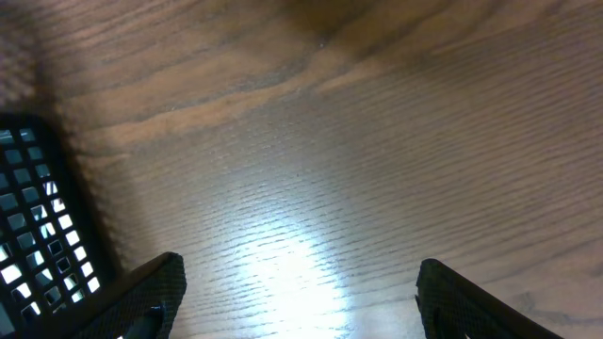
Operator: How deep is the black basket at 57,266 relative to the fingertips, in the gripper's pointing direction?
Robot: about 74 mm
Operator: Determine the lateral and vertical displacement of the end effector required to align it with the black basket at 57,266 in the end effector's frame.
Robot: left by 151 mm, then down by 64 mm
